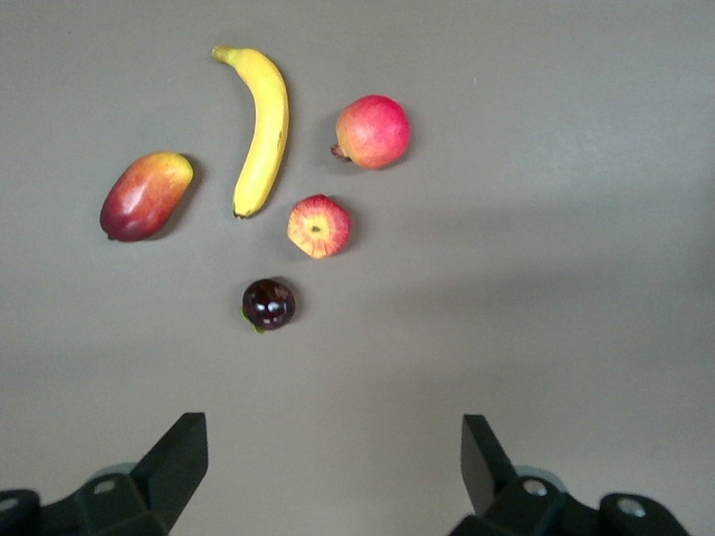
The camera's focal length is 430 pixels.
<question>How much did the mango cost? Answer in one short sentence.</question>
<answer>The photo doesn't show what the mango cost, so I can't tell.</answer>
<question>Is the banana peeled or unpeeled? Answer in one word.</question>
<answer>Unpeeled</answer>
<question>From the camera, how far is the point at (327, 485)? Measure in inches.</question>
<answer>Around 22.4 inches</answer>
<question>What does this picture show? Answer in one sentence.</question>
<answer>Five pieces of fruit, including a banana and a mango, lie on a plain grey surface, with two black gripper fingers at the bottom of the view.</answer>
